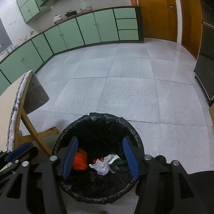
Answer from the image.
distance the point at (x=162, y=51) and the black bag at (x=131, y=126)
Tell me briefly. roughly 1608 millimeters
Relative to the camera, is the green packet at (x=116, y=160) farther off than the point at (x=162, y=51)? No
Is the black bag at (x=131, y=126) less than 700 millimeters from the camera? Yes
